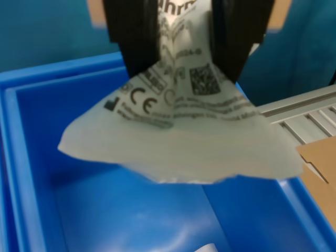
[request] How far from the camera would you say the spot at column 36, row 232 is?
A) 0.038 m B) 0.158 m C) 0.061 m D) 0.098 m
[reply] B
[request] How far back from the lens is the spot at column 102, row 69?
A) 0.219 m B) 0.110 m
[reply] A
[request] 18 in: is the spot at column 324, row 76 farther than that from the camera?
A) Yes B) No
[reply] A
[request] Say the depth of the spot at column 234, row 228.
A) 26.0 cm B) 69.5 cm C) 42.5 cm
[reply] A
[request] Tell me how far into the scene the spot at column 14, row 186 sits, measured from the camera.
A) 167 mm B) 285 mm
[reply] A
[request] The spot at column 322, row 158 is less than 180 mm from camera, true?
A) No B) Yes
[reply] A
